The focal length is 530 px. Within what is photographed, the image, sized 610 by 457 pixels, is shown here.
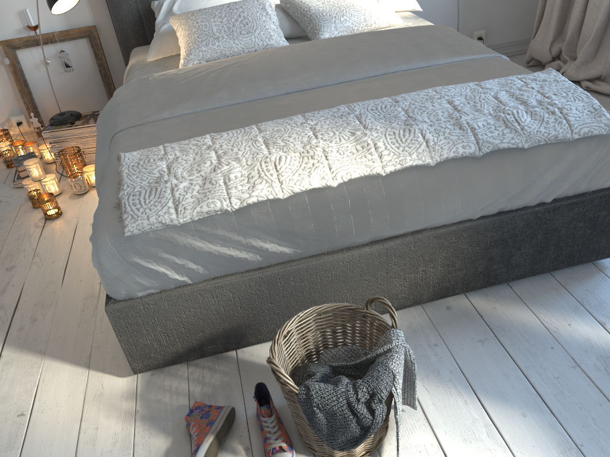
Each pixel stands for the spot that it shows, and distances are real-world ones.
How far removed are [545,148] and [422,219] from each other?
0.42 m

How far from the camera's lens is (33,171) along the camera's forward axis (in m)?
2.62

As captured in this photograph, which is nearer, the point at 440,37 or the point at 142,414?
the point at 142,414

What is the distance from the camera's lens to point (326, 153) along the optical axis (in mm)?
1453

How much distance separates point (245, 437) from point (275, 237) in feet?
1.81

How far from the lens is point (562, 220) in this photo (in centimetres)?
166

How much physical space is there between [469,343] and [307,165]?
74 centimetres

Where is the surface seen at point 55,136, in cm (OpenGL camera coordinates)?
(-136, 56, -289)

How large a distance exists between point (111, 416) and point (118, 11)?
2252 millimetres

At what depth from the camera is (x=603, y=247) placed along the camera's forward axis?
1762 mm

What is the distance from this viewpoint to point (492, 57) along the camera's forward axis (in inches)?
83.0

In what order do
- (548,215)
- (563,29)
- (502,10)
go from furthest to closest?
1. (502,10)
2. (563,29)
3. (548,215)

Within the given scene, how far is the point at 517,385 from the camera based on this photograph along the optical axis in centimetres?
147

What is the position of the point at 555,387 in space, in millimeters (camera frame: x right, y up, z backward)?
(688, -411, -1450)

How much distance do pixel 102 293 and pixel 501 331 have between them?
1.43 meters

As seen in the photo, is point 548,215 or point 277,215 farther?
point 548,215

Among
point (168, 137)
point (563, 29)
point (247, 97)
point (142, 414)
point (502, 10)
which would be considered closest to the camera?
point (142, 414)

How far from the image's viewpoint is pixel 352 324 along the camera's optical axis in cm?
141

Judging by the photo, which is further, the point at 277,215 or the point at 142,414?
the point at 142,414

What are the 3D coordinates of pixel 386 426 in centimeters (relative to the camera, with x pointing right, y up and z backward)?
(22, -50, -140)

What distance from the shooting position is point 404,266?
5.28ft

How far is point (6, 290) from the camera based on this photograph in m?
2.10

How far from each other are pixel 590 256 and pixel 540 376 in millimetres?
525
